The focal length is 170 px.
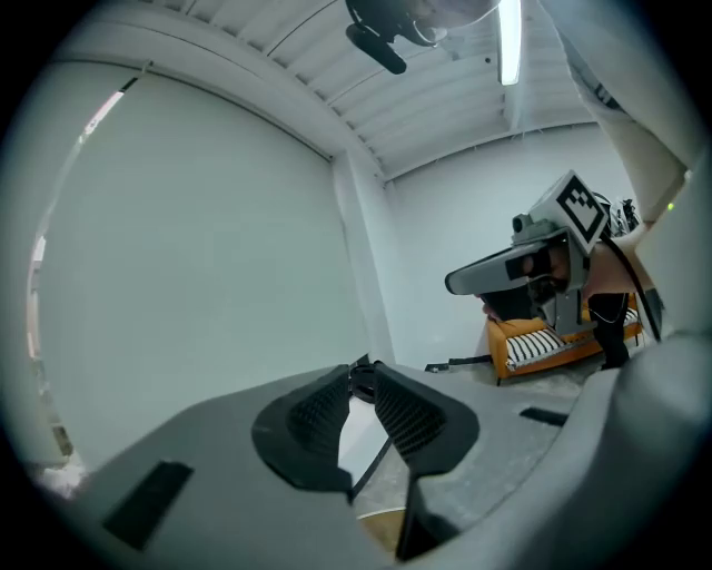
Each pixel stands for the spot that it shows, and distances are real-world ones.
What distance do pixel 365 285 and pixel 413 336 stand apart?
1041 millimetres

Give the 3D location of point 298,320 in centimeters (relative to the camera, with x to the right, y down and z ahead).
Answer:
(-35.6, 22.1, 95.2)

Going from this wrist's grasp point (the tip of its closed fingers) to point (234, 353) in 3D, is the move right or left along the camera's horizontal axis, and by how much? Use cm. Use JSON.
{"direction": "left", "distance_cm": 55.7}

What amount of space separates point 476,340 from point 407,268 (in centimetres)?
143.8

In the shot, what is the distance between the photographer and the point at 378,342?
1.432m

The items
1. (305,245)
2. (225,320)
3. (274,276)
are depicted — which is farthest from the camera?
(305,245)

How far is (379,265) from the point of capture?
156.8 centimetres

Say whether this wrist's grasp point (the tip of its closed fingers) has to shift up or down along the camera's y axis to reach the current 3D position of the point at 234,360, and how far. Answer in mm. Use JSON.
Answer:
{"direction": "down", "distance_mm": 286}

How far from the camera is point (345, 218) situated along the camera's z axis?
1631mm

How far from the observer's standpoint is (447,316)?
2196 millimetres

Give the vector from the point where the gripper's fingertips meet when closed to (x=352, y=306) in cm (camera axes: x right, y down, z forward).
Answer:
(-6.5, 15.0, 131.0)

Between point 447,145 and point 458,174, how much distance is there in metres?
0.471

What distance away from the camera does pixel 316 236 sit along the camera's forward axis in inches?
49.62

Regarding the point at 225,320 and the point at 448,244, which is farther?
the point at 448,244

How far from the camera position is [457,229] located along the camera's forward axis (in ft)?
6.946

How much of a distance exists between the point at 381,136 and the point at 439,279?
211.1 centimetres

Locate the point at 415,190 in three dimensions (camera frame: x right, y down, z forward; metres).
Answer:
(0.894, -1.453, 2.385)

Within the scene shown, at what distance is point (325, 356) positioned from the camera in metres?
1.034

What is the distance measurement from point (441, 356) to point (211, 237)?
2.803 m

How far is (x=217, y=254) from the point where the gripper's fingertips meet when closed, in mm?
874

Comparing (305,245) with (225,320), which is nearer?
(225,320)

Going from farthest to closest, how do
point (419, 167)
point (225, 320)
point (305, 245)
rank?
point (419, 167) → point (305, 245) → point (225, 320)

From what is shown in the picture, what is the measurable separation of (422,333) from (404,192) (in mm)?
2227

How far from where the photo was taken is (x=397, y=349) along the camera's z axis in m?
1.492

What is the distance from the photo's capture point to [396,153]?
2070 millimetres

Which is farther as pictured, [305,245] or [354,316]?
[354,316]

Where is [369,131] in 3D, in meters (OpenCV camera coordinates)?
(0.138, -1.887, 1.678)
